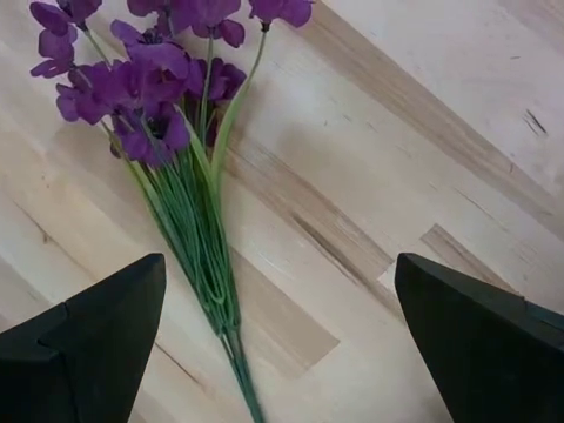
distance camera the spot at pixel 314,388
Answer in inches. 10 inches
Is the spot at pixel 317,208 more distant from the camera than 10 inches? Nope
Give me the depth of the spot at pixel 356,354. Answer in inches. 9 inches
Estimate the distance from the camera to the spot at pixel 159,163. Answer in inches. 8 inches
Based on this photo, what's the distance between the spot at pixel 152,401 and the spot at pixel 234,53? Answer in inches. 10 inches
So how far away from us is the spot at pixel 28,158 in this picture? Answer in inches. 10 inches
Calculate the distance from the spot at pixel 317,208 to the spot at pixel 314,388. Answer in inches. 5 inches
